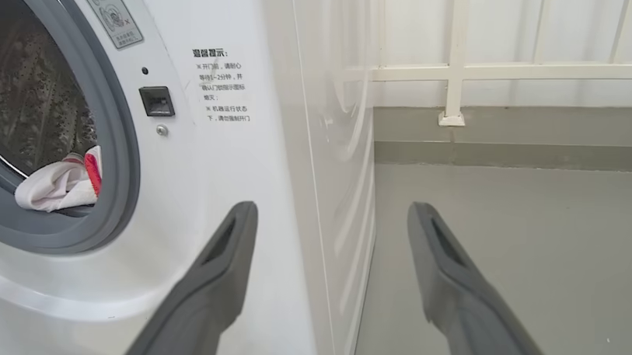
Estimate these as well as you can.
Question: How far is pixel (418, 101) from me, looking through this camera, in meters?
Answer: 1.301 m

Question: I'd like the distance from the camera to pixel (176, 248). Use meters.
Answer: 0.355 m

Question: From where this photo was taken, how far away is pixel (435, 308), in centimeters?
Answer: 8.4 cm

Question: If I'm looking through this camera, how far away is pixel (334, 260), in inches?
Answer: 16.4 in

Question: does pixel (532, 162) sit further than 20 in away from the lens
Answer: Yes

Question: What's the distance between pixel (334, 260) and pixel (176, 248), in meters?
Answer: 0.164 m

